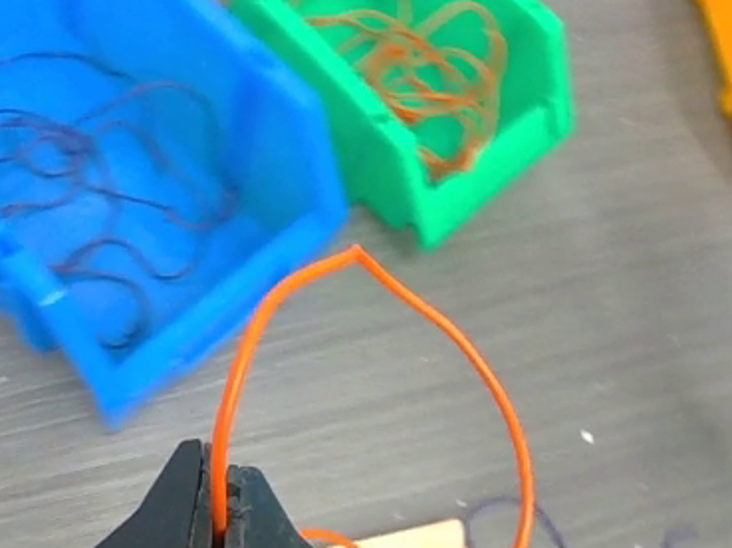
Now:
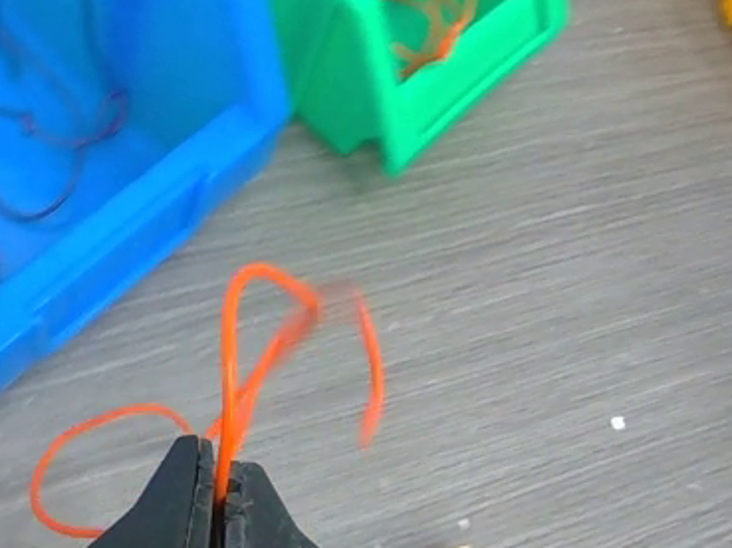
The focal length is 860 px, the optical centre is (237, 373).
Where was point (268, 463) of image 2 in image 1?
[325, 454]
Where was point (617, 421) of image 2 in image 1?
[588, 436]
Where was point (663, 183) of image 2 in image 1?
[650, 250]
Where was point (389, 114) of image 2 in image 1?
[422, 210]
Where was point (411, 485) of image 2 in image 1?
[426, 475]
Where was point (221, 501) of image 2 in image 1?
on the gripper
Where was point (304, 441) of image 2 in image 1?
[351, 440]
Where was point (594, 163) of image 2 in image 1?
[593, 234]
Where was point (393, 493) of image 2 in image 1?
[412, 480]
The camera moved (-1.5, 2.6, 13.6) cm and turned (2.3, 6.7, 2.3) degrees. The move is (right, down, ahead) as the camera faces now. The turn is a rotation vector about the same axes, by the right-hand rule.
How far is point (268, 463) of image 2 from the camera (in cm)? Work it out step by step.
Match in image 1: (325, 454)
Lens distortion: small
Corrected for the turn = (325, 454) rotated by (-2.3, -6.7, -2.3) degrees = (228, 487)
Shift in x = 228 - 268 = -40 px
Pixels from centre = 228 - 237 = -9 px
Depth = (focal length * move right - pixels from centre * move ahead) / shift = (860 * (-1.5) - (-9) * 13.6) / (-40) = (-1290 - (-122.4)) / (-40) = -1167.6 / (-40) = 29.2 cm
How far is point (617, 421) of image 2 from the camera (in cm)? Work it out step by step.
Match in image 1: (588, 436)
Lens distortion: small
Corrected for the turn = (588, 436) rotated by (-2.3, -6.7, -2.3) degrees = (479, 456)
Shift in x = 479 - 617 = -138 px
Pixels from centre = 479 - 237 = 242 px
Depth = (focal length * move right - pixels from centre * move ahead) / shift = (860 * (-1.5) - 242 * 13.6) / (-138) = (-1290 - 3291.2) / (-138) = -4581.2 / (-138) = 33.2 cm
